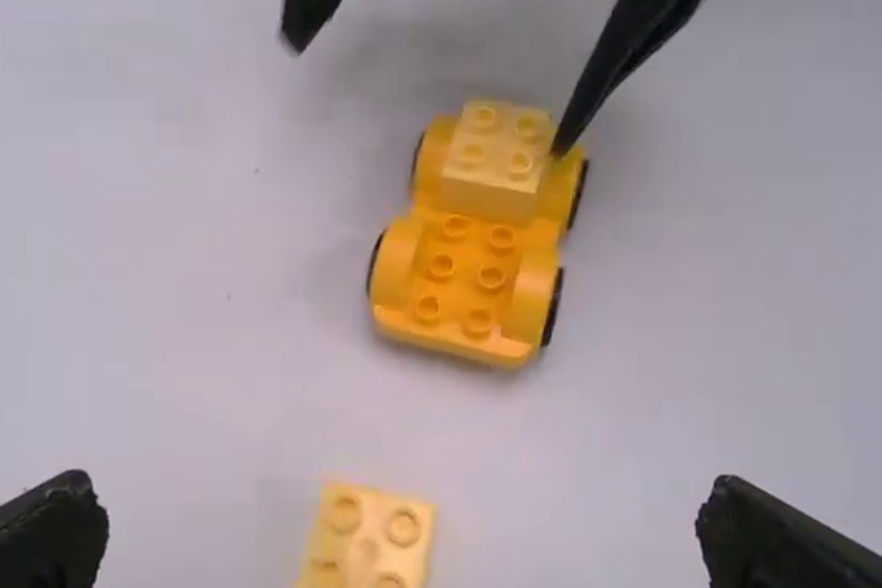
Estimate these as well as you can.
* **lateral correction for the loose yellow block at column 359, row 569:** 10 millimeters left
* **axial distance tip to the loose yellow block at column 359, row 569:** 39 millimeters
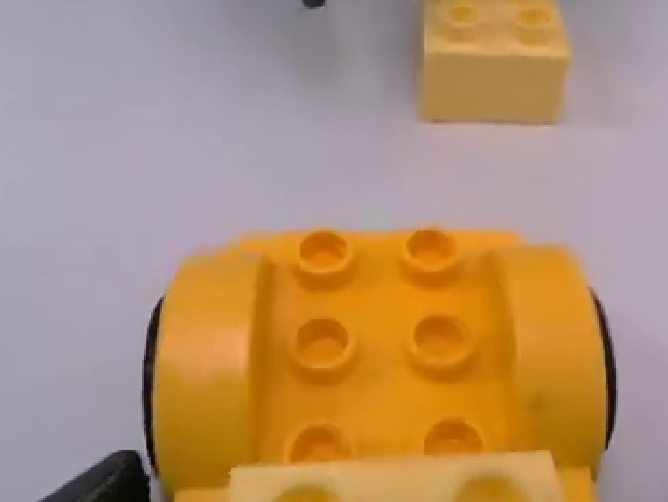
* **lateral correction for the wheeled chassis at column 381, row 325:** 6 millimeters left
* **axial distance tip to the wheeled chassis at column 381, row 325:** 15 millimeters
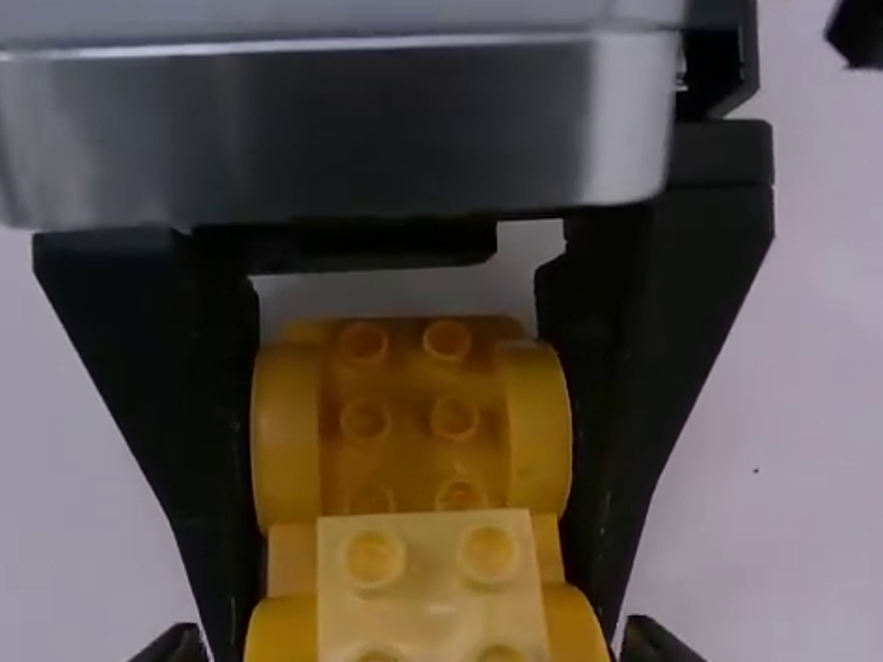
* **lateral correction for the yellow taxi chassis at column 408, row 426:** 1 millimeter left
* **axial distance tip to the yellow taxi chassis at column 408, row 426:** 41 millimeters
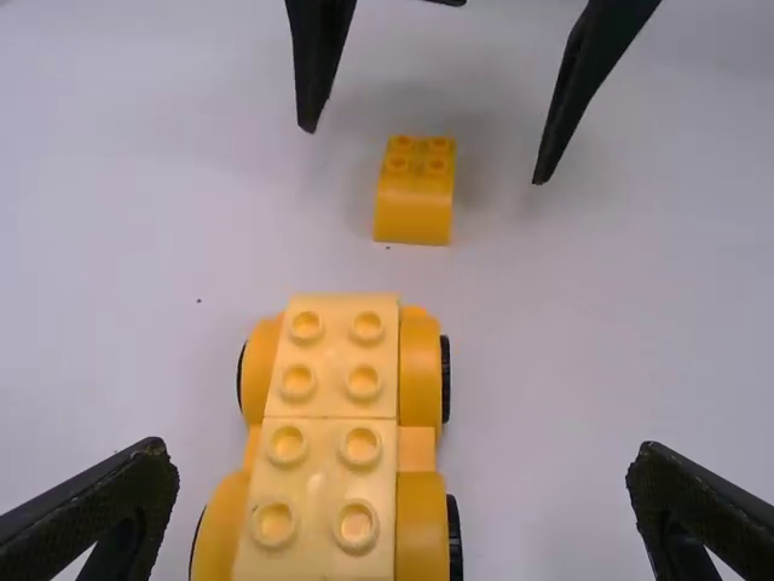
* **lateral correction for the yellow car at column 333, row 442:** 15 millimeters left
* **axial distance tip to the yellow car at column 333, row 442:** 12 millimeters
